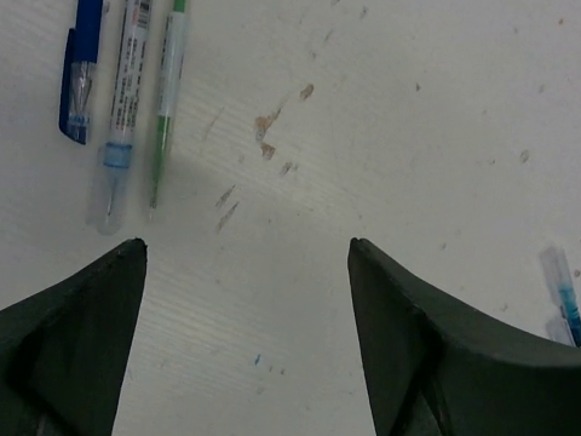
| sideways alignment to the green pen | 4.1cm left |
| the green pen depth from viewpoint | 22.0cm |
